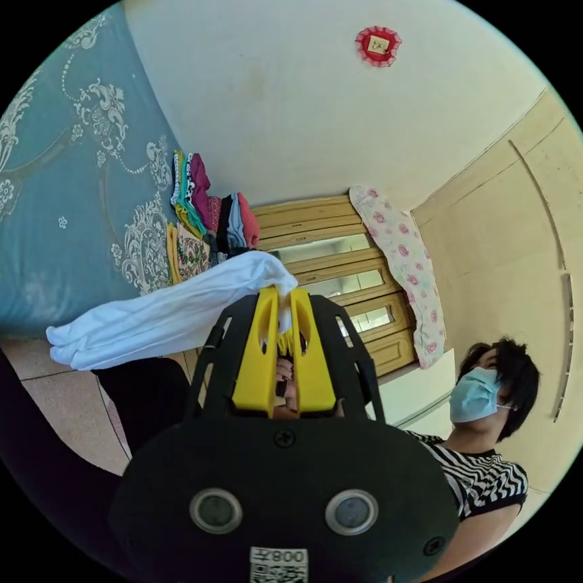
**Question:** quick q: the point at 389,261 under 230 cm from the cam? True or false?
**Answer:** true

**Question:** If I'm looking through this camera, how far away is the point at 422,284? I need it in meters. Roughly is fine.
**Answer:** 1.53 m

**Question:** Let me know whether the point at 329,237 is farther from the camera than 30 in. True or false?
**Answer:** true

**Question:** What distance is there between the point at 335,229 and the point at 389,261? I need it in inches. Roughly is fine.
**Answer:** 23 in

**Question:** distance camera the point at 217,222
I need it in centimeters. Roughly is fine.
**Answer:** 110 cm

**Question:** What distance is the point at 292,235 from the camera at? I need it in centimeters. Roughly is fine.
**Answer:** 160 cm

